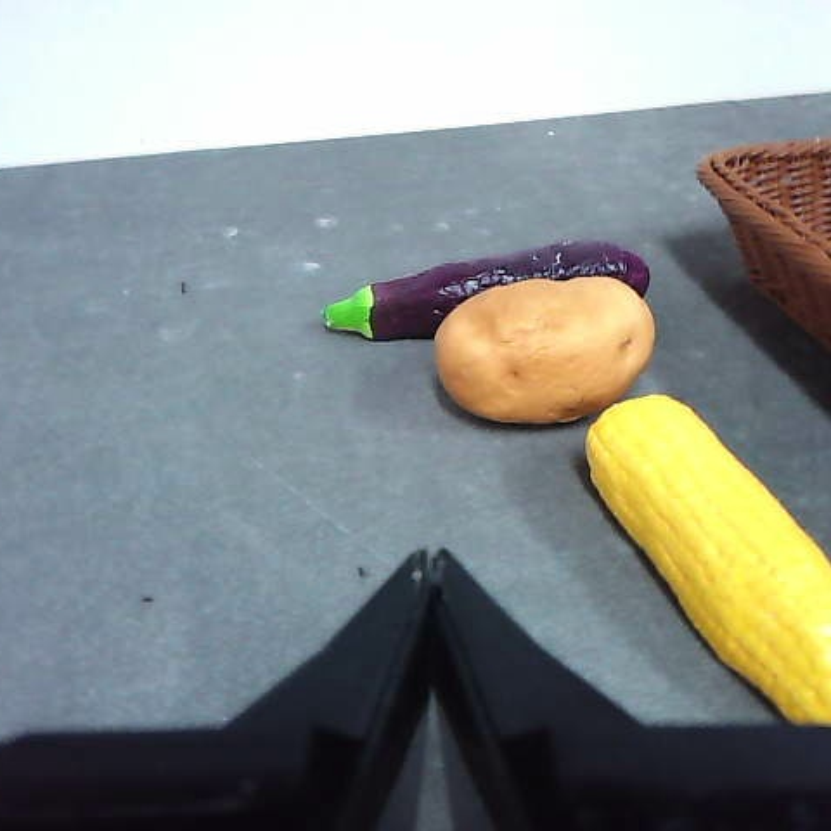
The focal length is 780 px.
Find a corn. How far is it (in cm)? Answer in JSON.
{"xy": [733, 558], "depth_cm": 23.2}
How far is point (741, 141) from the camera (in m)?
0.667
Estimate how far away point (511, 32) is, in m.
0.697
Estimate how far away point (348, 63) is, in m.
0.683
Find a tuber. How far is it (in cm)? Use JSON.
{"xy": [547, 352], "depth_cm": 31.1}
